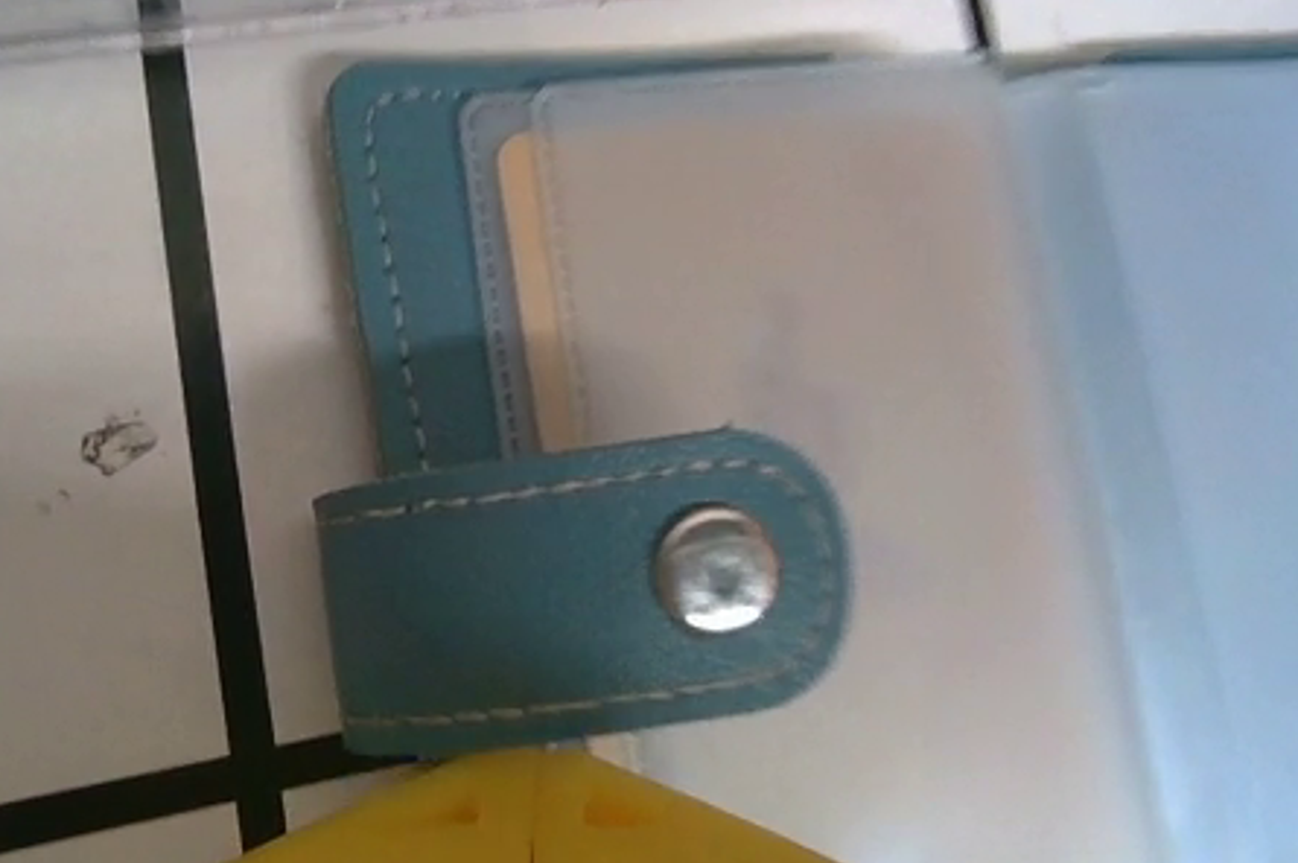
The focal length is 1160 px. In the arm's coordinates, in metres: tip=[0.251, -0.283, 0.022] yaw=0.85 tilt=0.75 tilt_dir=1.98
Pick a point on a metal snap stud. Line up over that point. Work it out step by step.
Metal snap stud: pixel (719, 564)
Spot straight below the gripper: (474, 786)
Offset right in the picture ~ 0.010 m
Offset up in the picture ~ 0.019 m
Picture right, in the arm's axes = (cos(yaw), sin(yaw)) = (cos(0.85), sin(0.85)) = (0.660, 0.751)
Picture up, in the arm's axes = (-sin(yaw), cos(yaw)) = (-0.751, 0.660)
Move = offset right * picture right + offset up * picture up = 0.010 * (0.660, 0.751) + 0.019 * (-0.751, 0.660) = (-0.008, 0.020) m
Target = tip + move = (0.251, -0.283) + (-0.008, 0.020) = (0.243, -0.263) m
Length of the move = sqrt((-0.008)**2 + 0.020**2) = 0.022 m
Lined up already (within 0.02 m)? 0.022 >= 0.02, so no
